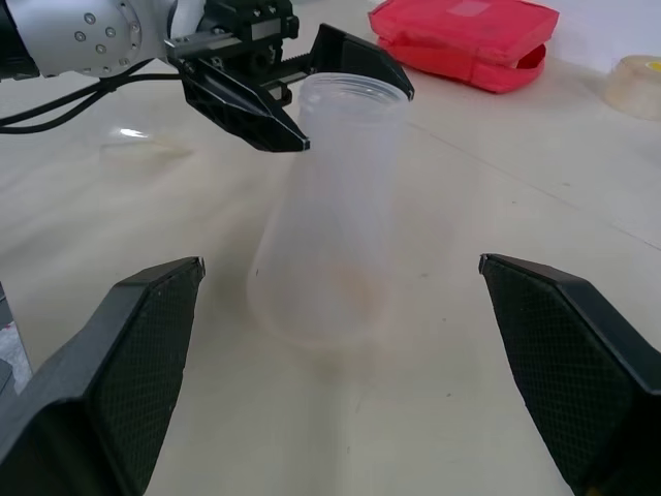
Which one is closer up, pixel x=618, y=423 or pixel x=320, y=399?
pixel x=618, y=423
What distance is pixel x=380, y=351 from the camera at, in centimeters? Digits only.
23.1
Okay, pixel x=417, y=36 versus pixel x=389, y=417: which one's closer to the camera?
pixel x=389, y=417
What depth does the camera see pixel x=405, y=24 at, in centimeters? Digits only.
54.1
